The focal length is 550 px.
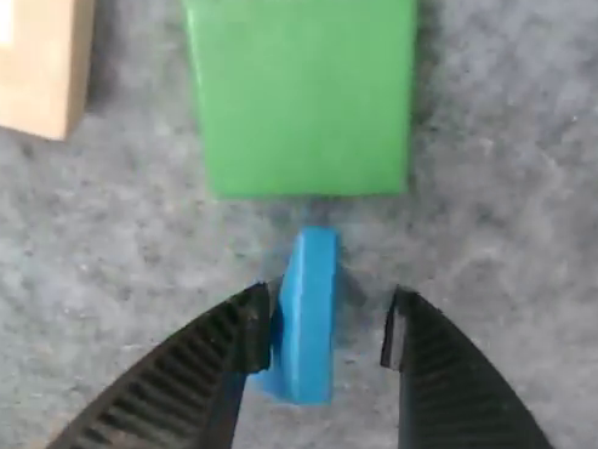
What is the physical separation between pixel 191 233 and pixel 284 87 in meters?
0.05

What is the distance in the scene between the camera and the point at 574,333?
0.463 ft

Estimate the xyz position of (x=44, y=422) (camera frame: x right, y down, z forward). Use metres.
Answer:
(-0.080, 0.063, 0.176)

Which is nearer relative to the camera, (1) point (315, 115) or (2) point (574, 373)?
(1) point (315, 115)

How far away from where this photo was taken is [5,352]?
0.530ft

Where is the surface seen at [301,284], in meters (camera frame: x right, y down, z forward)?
(0.001, 0.014, 0.126)

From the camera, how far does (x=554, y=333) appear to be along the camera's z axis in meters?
0.14

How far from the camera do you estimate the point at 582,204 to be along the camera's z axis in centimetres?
12.2

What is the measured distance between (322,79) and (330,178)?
0.070ft

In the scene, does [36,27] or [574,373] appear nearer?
[36,27]

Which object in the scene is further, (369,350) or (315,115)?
(369,350)

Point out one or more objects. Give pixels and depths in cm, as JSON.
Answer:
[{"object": "green square", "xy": [300, 84], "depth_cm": 10.5}]

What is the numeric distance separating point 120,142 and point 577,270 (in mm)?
110

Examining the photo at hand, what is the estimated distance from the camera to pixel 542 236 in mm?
127

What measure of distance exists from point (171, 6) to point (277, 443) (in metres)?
0.13

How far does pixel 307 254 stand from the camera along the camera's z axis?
12.5 cm

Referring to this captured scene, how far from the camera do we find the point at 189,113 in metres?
0.12

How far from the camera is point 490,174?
0.395 ft
